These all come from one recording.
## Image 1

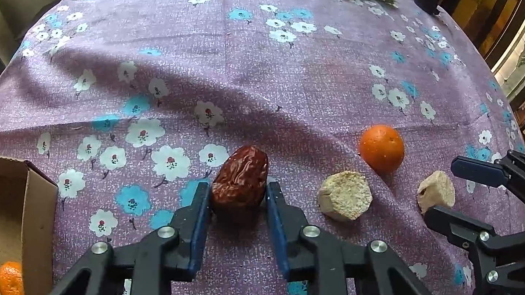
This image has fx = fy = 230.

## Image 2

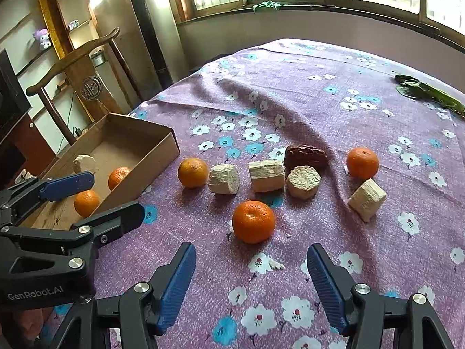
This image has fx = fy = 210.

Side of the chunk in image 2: left.
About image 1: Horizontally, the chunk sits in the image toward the right.
